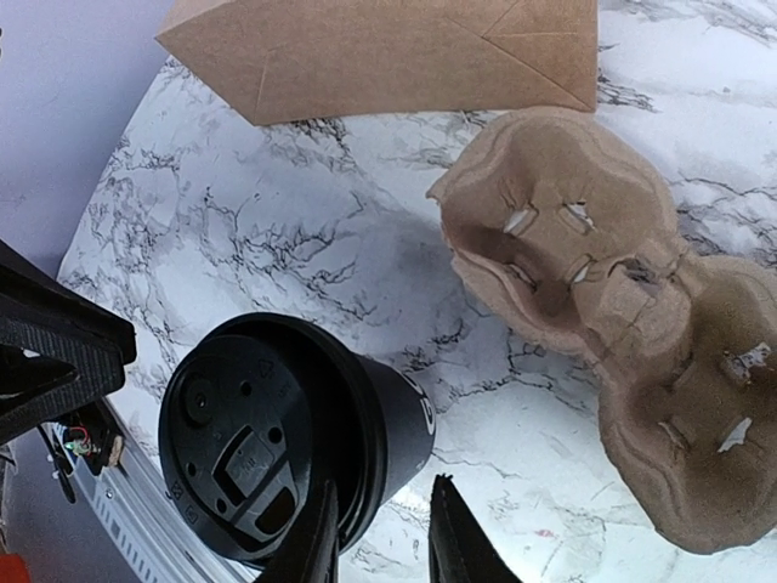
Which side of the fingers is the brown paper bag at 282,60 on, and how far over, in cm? Left: 6.0 cm
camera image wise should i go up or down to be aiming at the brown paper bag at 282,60 Up
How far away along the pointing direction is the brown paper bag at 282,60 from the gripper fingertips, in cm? Approximately 21.0 cm
